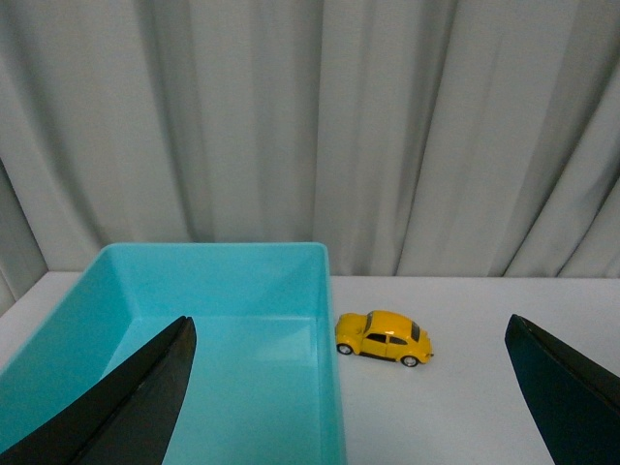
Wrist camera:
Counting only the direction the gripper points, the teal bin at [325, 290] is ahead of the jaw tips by 21.6 centimetres.
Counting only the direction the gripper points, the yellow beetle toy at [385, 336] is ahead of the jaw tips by 21.9 centimetres.
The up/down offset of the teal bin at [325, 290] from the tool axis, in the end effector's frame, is 15.7 centimetres down.
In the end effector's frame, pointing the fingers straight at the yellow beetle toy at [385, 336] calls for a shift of 7.0 centimetres to the right and 22.0 centimetres down.
